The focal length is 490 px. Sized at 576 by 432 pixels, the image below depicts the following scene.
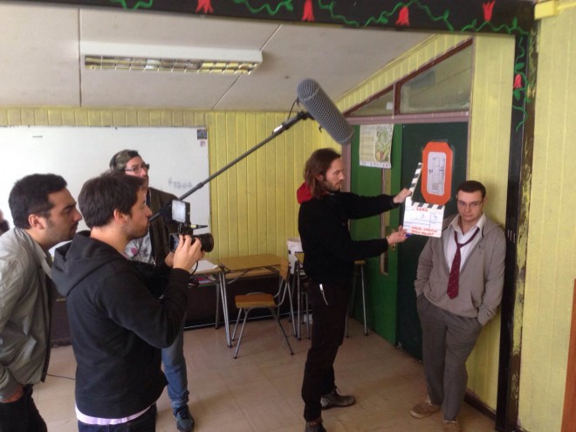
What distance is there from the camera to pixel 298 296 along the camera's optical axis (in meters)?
4.24

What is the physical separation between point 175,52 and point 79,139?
1.60 meters

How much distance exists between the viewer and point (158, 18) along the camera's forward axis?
283 centimetres

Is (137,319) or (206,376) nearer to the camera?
(137,319)

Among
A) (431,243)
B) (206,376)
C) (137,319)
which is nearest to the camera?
(137,319)

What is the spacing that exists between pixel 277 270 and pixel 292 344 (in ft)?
2.19

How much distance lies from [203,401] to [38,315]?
1.76 m

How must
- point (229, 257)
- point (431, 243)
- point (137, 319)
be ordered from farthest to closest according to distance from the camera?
point (229, 257) → point (431, 243) → point (137, 319)

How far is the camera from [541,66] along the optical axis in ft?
8.10

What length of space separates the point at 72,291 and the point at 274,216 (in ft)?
11.7

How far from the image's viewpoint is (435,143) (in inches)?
134

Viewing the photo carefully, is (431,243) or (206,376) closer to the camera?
(431,243)

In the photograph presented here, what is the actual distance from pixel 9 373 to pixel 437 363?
227cm

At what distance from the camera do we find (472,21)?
2.34 meters

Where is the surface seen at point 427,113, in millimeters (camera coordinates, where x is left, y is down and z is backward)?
(-995, -736, -3486)

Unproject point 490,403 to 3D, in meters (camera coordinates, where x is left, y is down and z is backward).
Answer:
(-1.25, 1.16, -3.01)

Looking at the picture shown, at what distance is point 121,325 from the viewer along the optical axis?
149 centimetres

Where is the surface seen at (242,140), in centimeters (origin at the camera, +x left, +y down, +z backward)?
(45, -75, -480)

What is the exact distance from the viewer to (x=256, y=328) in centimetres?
459

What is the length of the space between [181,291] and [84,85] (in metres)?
2.79

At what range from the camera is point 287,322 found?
473 cm

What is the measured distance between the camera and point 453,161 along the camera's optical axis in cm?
325

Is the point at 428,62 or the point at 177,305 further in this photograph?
the point at 428,62
